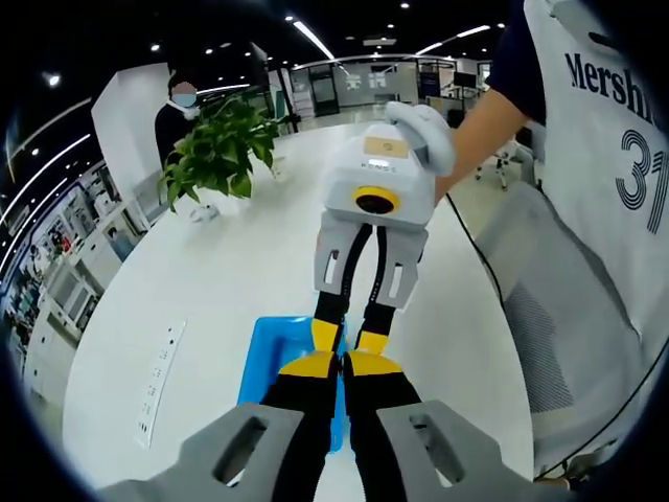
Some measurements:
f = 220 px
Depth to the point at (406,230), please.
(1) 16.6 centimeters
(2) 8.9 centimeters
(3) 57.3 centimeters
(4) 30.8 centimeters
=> 1
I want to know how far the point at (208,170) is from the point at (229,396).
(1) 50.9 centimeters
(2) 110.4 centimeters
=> 1
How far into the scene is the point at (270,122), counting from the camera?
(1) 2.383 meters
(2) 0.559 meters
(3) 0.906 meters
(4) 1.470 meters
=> 2
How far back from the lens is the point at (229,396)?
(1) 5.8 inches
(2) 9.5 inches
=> 2
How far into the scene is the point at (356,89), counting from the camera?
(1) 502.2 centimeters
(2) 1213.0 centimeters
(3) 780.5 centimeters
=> 1
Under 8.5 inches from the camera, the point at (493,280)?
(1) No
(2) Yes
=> 1
